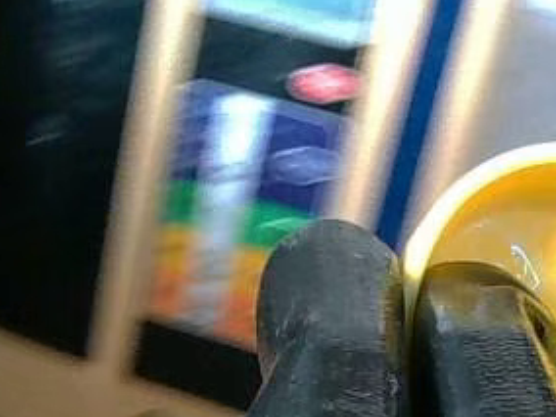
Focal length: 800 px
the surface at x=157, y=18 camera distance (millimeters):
328
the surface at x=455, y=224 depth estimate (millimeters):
101
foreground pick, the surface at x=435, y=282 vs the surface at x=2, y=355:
surface at x=435, y=282
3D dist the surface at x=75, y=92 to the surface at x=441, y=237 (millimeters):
270
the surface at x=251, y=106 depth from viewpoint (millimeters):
321
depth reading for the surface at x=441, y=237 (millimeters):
99
